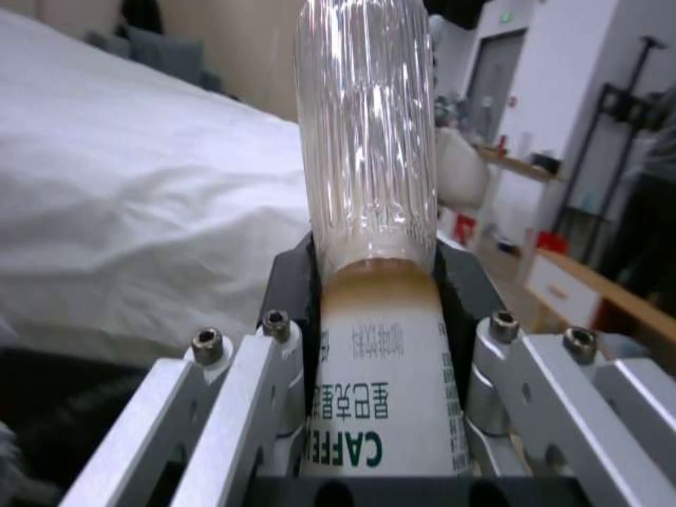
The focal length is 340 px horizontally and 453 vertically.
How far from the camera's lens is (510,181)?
13.291ft

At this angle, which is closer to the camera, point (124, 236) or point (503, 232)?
point (124, 236)

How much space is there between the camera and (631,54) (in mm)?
3509

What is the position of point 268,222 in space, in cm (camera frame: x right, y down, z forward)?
(-10.0, -3.2, 48.3)

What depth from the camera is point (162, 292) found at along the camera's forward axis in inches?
17.61

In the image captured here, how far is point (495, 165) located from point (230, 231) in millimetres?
2754

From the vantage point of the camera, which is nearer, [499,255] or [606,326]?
[606,326]

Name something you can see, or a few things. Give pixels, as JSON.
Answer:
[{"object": "clear bottle", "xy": [365, 177]}]

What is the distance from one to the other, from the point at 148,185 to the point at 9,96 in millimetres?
275

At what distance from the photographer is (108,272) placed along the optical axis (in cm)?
44.0

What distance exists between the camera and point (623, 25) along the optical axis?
11.242 ft

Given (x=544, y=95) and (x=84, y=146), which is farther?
(x=544, y=95)

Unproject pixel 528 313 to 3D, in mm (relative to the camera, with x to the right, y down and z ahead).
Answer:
(1295, 318, 2353)

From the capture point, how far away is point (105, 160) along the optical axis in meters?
0.474

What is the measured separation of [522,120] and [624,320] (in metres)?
3.163

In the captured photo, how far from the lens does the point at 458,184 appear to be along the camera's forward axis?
2.950 meters

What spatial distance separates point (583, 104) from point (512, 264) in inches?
60.08

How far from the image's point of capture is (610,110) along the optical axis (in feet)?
11.722
